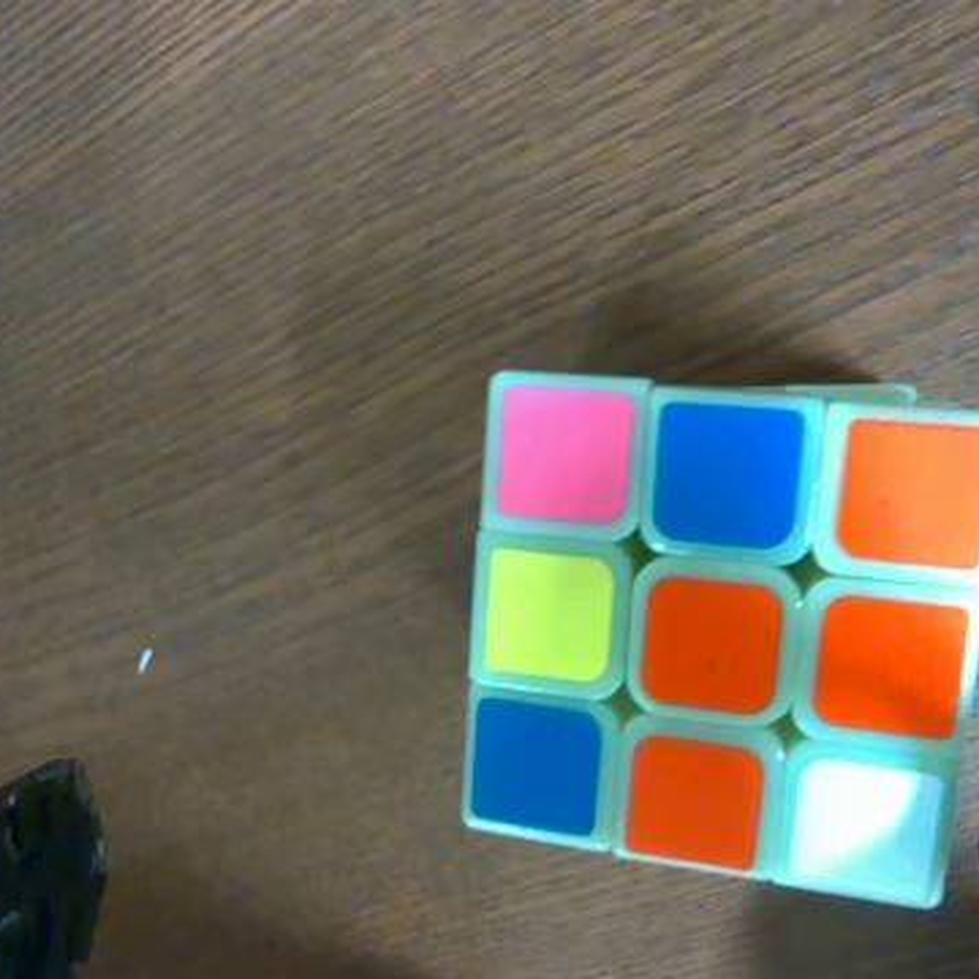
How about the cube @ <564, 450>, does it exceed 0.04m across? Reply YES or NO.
NO.
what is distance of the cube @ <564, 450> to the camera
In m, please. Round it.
~0.10m.
